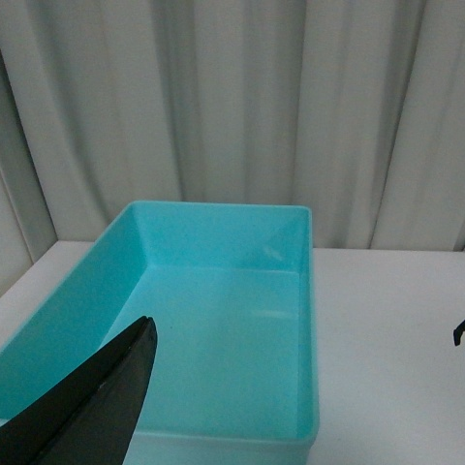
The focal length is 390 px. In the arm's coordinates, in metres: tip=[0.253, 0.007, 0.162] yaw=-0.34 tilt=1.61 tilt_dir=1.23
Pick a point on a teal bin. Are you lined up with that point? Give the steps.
Teal bin: pixel (68, 320)
Spot straight below the gripper: below the image
Error right in the image ~ -0.197 m
Error up in the image ~ 0.212 m
Image right, in the arm's axes = (cos(yaw), sin(yaw)) = (cos(-0.34), sin(-0.34)) = (0.943, -0.333)
Image up, in the arm's axes = (-sin(yaw), cos(yaw)) = (0.333, 0.943)
Move = error right * image right + error up * image up = -0.197 * (0.943, -0.333) + 0.212 * (0.333, 0.943) = (-0.115, 0.266) m
New position = tip + move = (0.253, 0.007) + (-0.115, 0.266) = (0.138, 0.273) m
Distance to move = sqrt((-0.115)**2 + 0.266**2) = 0.290 m
Lined up (within 0.02 m)? 0.290 >= 0.02, so no
